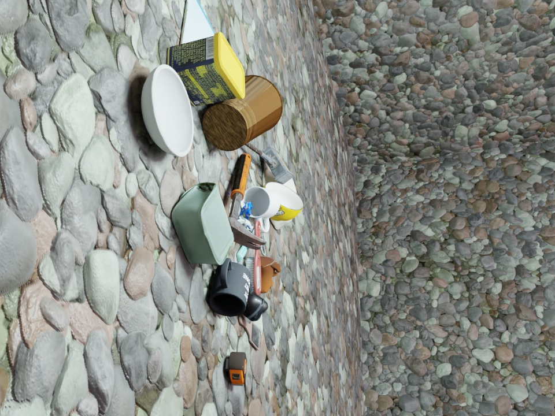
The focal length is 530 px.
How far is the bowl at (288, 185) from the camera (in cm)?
153.8
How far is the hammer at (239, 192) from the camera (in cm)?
115.9
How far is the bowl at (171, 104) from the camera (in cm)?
86.6
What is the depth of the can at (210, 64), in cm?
99.7
